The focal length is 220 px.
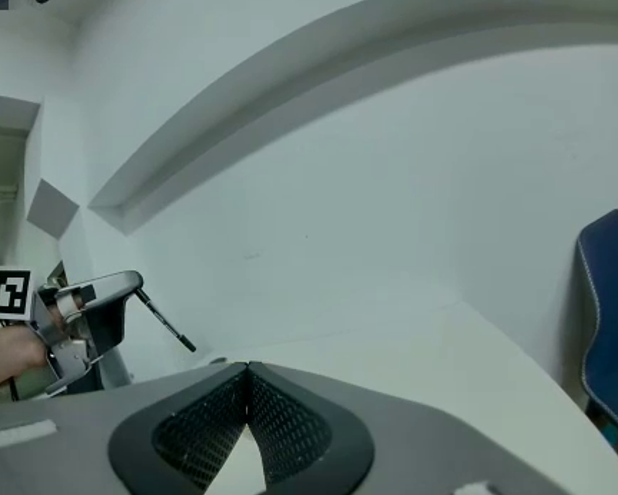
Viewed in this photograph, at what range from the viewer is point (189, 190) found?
0.656m

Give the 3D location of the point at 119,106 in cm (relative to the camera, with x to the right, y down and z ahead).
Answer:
(-63.5, -53.0, 50.6)

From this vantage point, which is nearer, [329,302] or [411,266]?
[411,266]

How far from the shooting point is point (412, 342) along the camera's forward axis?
438mm

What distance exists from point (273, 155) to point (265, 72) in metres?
0.225

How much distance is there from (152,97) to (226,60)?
27.3cm

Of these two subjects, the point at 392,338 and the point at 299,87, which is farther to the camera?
the point at 299,87

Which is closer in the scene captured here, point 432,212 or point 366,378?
point 366,378

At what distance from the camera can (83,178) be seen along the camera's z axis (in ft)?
1.923

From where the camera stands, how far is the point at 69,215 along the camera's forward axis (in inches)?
22.69

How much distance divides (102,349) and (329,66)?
0.807 metres

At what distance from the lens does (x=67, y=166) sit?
0.529m

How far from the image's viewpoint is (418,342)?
431 mm

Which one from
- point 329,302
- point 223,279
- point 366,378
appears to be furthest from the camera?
point 223,279

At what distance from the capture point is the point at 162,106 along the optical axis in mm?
462

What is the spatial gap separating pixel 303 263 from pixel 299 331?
0.659 ft

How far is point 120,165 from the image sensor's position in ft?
1.699

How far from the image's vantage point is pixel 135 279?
0.217m

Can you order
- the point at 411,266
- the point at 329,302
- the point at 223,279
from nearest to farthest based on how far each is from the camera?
1. the point at 411,266
2. the point at 329,302
3. the point at 223,279

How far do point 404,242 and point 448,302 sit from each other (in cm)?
19.2

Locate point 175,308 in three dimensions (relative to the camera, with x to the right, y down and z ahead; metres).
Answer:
(-0.516, 0.241, 0.718)

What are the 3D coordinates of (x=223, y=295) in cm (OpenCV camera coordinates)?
(-27.6, 15.9, 66.1)

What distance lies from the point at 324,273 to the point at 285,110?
18.44 inches
